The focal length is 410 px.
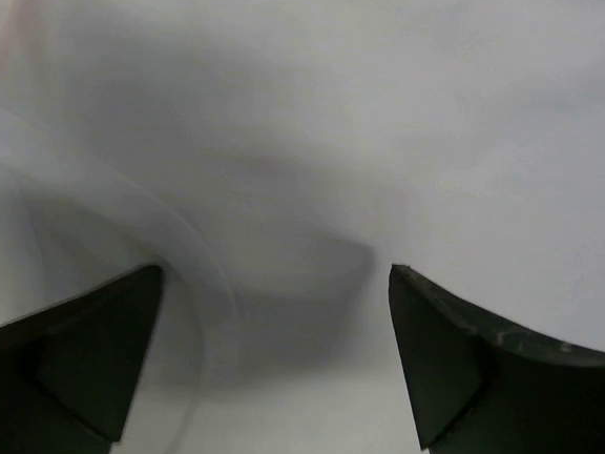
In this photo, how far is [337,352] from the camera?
0.584ft

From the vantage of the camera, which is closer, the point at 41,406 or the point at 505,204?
the point at 41,406

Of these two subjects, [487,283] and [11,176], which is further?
[487,283]

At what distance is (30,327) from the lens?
0.09 metres

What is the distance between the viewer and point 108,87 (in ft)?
0.41

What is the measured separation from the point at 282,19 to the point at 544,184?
0.12m

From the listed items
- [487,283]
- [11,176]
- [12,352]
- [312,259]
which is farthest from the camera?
[487,283]

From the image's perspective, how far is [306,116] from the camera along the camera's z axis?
0.464 feet

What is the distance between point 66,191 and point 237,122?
0.202 feet

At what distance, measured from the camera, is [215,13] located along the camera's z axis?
0.12 m

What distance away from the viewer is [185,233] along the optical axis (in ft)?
0.48

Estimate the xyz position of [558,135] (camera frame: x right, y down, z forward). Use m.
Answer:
(0.100, -0.036, 0.164)

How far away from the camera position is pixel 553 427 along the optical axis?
6.0 centimetres

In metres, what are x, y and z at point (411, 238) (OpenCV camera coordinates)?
(0.043, 0.004, 0.166)

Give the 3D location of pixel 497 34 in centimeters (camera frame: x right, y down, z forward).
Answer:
(6.8, -6.7, 14.6)

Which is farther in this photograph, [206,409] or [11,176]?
[206,409]

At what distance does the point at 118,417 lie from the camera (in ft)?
0.37

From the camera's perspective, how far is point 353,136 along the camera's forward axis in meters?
0.15

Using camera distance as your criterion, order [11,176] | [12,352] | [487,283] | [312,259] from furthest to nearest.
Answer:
[487,283]
[312,259]
[11,176]
[12,352]

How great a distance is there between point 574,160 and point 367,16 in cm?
10.4

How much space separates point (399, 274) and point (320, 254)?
3.6cm

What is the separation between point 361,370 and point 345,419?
2.8 centimetres

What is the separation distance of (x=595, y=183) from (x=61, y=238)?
21.0cm
